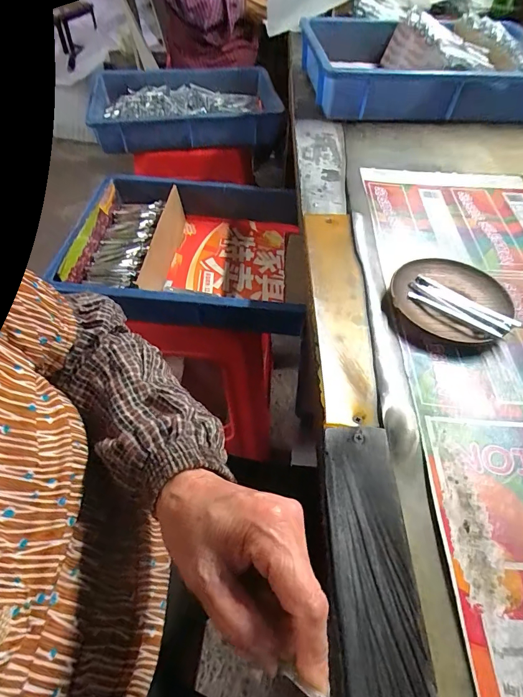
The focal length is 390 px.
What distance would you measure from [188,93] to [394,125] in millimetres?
597

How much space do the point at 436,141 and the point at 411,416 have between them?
528mm

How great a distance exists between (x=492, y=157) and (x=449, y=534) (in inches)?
21.88

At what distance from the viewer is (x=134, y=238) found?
0.64 meters

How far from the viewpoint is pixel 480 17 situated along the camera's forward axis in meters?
0.67

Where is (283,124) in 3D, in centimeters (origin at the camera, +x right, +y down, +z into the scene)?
(5.1, -52.0, 91.4)

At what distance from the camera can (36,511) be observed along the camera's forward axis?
233 millimetres

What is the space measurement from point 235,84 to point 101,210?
668 mm

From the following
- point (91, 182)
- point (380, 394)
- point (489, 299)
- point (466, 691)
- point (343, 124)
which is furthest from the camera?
point (91, 182)

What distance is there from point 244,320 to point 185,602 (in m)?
0.34

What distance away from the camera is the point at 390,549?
255mm

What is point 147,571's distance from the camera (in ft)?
1.07

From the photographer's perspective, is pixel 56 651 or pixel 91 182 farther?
pixel 91 182

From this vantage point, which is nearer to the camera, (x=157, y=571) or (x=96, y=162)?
(x=157, y=571)

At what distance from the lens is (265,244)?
2.325 feet

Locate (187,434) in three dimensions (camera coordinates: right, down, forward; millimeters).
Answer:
(-50, 58, 266)

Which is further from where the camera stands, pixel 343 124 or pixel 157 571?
pixel 343 124

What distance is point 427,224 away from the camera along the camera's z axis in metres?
0.48

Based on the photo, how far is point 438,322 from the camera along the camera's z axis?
0.38 meters

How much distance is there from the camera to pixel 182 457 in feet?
0.81

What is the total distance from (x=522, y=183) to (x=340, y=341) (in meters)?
0.40

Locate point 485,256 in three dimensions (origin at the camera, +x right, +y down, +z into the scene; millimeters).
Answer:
(260, -107, 456)

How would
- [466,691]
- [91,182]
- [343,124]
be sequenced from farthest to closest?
[91,182] > [343,124] > [466,691]
